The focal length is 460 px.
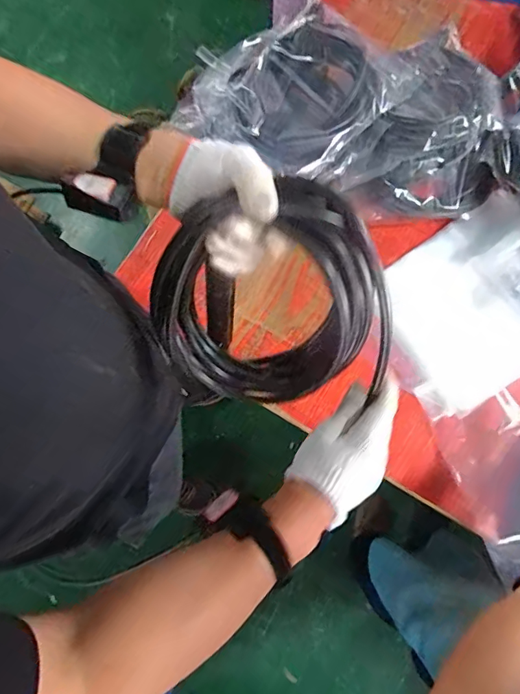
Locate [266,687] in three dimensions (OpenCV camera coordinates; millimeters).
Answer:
(22, 1115, 1500)

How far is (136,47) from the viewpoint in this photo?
1935 millimetres

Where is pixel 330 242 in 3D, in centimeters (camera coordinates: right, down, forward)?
(6.1, -9.0, 39.1)

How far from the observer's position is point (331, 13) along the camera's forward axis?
78.2 cm

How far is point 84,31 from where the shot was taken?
74.50 inches

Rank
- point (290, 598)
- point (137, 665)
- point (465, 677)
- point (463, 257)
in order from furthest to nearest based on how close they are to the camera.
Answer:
point (290, 598), point (463, 257), point (465, 677), point (137, 665)

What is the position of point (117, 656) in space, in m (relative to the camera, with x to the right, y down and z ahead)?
(-0.100, 0.216, 0.319)

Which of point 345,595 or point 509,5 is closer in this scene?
point 509,5

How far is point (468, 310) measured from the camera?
0.810 metres

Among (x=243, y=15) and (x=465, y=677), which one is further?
(x=243, y=15)

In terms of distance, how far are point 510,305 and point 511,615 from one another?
485 mm

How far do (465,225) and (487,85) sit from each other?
23.1 centimetres

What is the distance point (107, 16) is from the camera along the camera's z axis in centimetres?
190.8

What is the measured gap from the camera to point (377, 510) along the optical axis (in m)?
1.423

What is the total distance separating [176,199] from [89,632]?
0.366 metres

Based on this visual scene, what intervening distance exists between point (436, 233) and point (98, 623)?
2.604ft

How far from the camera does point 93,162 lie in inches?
16.70

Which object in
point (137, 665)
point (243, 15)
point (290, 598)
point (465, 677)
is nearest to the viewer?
point (137, 665)

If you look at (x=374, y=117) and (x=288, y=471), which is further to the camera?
(x=374, y=117)

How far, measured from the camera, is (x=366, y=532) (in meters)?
1.410

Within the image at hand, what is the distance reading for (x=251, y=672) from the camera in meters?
1.543

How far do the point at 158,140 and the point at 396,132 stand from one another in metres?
0.492

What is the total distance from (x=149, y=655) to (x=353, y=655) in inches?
49.74
